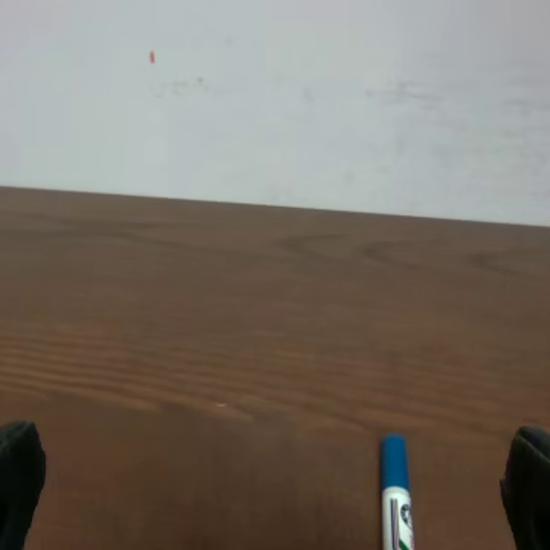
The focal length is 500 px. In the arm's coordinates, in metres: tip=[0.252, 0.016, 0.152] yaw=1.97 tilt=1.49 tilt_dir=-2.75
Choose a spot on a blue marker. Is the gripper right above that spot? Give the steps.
Blue marker: at (396, 498)
Going straight down, the gripper lands: below the picture
Offset right in the picture ~ 0.074 m
Offset up in the picture ~ 0.098 m
Picture right, in the arm's axes = (cos(yaw), sin(yaw)) = (cos(1.97), sin(1.97)) = (-0.389, 0.921)
Picture up, in the arm's axes = (-sin(yaw), cos(yaw)) = (-0.921, -0.389)
Move = offset right * picture right + offset up * picture up = 0.074 * (-0.389, 0.921) + 0.098 * (-0.921, -0.389) = (-0.119, 0.030) m
Target = tip + move = (0.252, 0.016) + (-0.119, 0.030) = (0.133, 0.046) m
Distance to move = sqrt((-0.119)**2 + 0.030**2) = 0.123 m
Lined up (within 0.02 m)? 0.123 >= 0.02, so no
